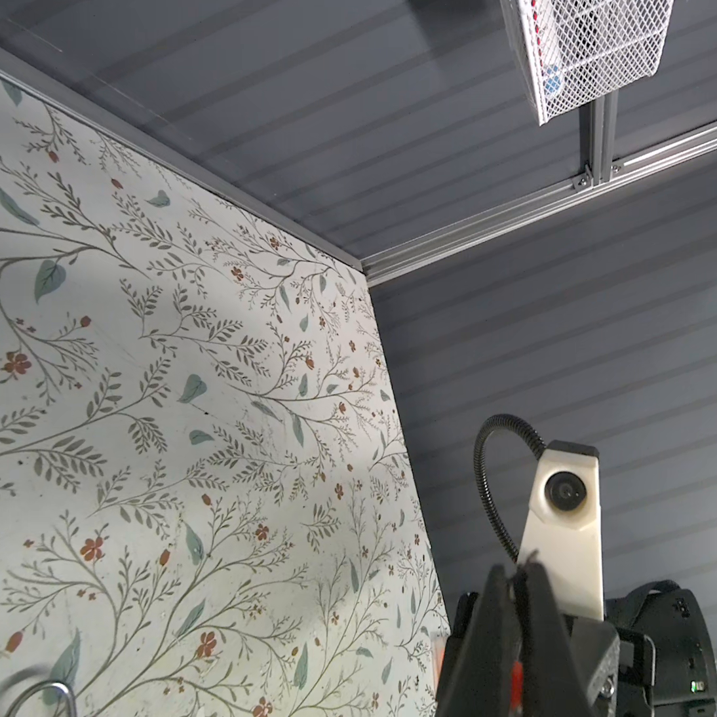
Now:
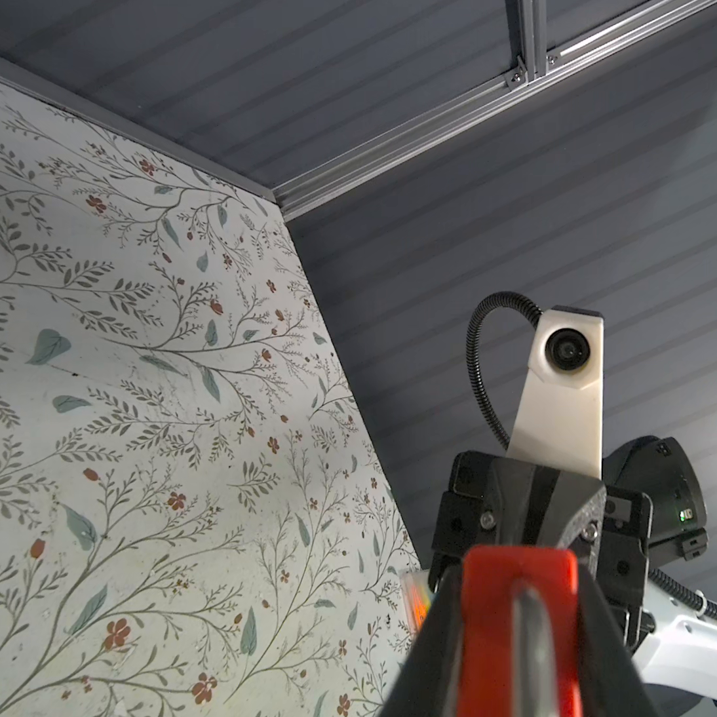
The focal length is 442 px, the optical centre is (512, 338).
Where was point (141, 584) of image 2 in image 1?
[229, 603]
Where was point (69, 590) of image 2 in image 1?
[180, 597]
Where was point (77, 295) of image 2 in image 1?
[215, 347]
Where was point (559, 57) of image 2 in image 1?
[622, 167]
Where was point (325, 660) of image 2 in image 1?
[359, 709]
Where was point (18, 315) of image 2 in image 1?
[177, 362]
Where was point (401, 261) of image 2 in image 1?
[463, 332]
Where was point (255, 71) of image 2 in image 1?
[368, 172]
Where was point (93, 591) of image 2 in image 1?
[195, 602]
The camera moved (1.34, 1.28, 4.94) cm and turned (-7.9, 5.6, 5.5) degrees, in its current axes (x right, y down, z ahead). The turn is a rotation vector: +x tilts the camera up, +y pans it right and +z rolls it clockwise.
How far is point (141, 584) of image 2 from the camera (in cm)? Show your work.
In image 1: (229, 603)
Lens distortion: small, but non-square pixels can throw off triangulation
Depth by eye: about 30.1 cm
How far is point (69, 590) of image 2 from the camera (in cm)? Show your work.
In image 1: (180, 597)
Lens distortion: small, but non-square pixels can throw off triangulation
Depth by eye: about 26.2 cm
